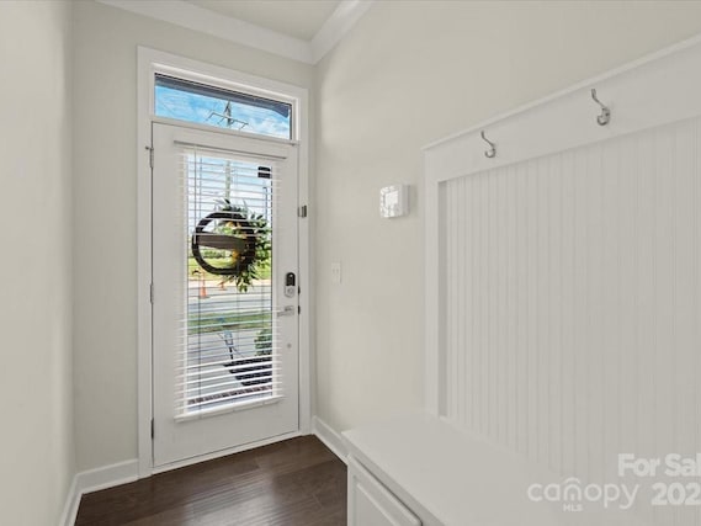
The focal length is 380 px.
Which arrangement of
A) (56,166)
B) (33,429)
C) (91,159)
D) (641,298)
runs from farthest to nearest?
(91,159) → (56,166) → (33,429) → (641,298)

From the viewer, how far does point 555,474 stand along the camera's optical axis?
1.17m

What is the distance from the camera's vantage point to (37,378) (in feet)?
4.23

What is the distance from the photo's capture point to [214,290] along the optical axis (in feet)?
7.84

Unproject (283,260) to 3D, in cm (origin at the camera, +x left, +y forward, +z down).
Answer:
(45, 262, -2)

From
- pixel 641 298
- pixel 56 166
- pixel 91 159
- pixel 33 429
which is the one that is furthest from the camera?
pixel 91 159

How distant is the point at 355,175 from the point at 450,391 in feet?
4.30

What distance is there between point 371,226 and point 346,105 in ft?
2.70

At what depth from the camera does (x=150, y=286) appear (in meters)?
2.23

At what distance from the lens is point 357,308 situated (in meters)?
2.25

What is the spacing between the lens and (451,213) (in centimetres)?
156

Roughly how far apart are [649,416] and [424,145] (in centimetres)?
123

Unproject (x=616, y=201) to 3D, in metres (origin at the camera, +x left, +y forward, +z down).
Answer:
(-0.71, 1.02, -0.16)

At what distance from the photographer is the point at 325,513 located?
190 cm

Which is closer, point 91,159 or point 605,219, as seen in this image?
point 605,219

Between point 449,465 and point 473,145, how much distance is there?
1113 millimetres

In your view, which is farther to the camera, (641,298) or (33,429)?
(33,429)

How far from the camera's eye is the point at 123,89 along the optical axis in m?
2.16

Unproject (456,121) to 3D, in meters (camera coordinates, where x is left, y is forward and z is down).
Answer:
(-0.43, 1.56, -0.58)

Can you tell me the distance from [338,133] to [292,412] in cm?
191

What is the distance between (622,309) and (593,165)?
400 mm

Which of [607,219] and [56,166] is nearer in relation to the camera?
[607,219]

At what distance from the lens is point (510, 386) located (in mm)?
1315
